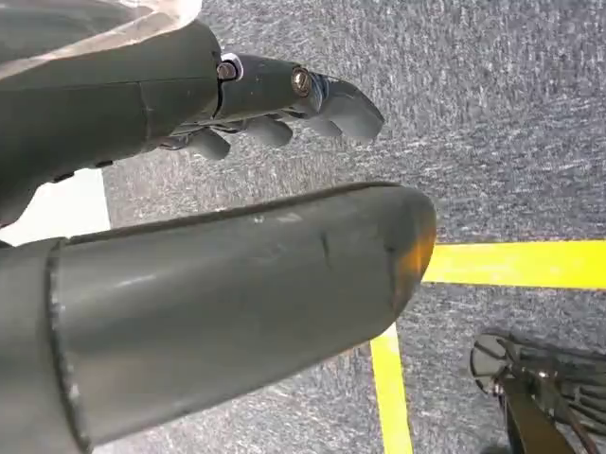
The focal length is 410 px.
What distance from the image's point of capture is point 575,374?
474 millimetres

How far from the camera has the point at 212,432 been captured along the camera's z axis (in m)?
1.02

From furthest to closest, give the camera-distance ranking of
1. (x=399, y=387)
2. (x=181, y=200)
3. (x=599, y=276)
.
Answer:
(x=181, y=200), (x=399, y=387), (x=599, y=276)

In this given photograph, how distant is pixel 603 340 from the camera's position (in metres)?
0.47

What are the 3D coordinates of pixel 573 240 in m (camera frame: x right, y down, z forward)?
(0.301, 0.015, 0.469)

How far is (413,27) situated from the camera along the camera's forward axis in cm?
54.0

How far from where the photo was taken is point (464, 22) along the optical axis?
0.50 meters

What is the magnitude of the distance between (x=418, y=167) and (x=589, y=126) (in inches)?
7.64

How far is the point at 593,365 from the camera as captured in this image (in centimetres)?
46.7

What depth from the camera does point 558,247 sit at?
0.48 metres

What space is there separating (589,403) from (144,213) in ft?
3.32

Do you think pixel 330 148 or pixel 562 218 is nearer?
pixel 562 218

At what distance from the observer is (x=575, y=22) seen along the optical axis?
0.43m

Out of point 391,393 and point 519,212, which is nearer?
point 519,212

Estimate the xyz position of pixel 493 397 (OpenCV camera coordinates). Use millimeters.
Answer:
(255, 230, 556)

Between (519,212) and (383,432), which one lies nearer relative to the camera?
(519,212)

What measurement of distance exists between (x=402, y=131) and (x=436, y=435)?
1.500ft

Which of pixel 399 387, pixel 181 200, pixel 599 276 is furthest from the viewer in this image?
pixel 181 200

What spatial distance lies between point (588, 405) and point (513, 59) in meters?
0.40

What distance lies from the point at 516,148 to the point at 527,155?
0.048 ft

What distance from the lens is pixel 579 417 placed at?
472 mm

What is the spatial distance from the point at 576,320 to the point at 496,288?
0.09 metres

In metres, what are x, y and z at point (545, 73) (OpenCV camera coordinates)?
(0.264, -0.168, 0.457)
